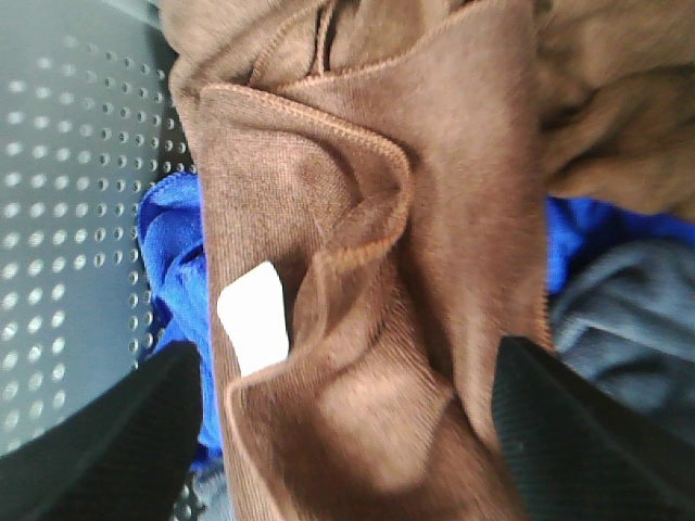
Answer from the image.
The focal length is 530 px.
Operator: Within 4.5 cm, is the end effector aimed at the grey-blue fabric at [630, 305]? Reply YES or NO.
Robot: NO
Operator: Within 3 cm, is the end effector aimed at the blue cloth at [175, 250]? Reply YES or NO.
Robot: NO
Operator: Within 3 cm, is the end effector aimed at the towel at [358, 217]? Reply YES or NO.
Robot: YES
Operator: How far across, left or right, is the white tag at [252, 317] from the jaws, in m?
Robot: left 0.031 m
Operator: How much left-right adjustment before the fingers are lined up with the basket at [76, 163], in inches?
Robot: left 4.0 in
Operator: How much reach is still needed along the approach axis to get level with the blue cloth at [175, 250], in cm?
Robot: ~11.3 cm
